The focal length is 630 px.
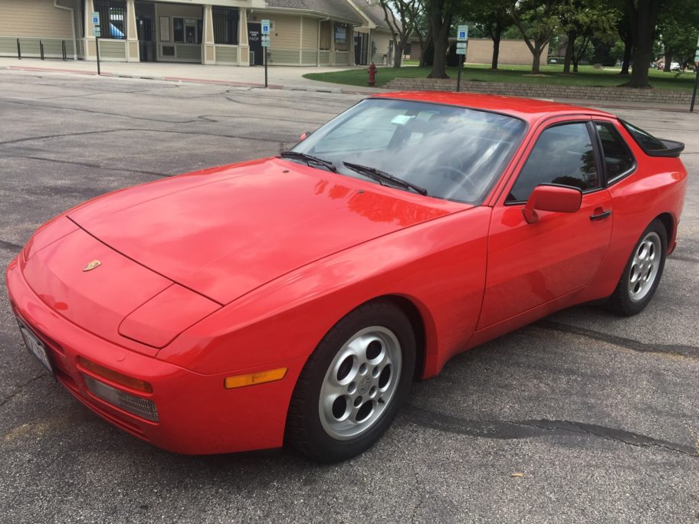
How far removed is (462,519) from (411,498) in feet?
0.68

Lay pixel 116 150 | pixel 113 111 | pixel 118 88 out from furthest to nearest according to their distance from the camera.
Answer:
pixel 118 88 → pixel 113 111 → pixel 116 150

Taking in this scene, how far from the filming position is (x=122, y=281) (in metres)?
2.44

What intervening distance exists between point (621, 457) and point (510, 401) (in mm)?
597

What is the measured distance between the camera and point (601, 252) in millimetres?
3828

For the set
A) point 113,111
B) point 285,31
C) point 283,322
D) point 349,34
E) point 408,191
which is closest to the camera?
point 283,322

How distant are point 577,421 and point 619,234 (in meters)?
1.39

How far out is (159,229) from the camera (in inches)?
111

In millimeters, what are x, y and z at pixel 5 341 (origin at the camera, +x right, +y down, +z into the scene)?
(-1904, 439, 3491)

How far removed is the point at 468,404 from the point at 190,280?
5.23 feet

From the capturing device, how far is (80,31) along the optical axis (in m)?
38.7

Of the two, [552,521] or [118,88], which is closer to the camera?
[552,521]

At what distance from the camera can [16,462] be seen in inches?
99.7

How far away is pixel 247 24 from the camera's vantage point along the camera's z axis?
40.3 m

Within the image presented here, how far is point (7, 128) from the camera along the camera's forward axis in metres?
11.3

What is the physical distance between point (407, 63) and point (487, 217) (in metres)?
68.8

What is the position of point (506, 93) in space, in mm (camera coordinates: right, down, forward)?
(6502, -6980, 26227)

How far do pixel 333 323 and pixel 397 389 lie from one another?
62cm

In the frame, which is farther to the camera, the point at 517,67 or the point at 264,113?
the point at 517,67

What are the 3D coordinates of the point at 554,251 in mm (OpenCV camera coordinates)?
(1111, -56, 3426)

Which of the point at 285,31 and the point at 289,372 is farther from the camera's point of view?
the point at 285,31

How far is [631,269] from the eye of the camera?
169 inches

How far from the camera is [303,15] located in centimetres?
4171
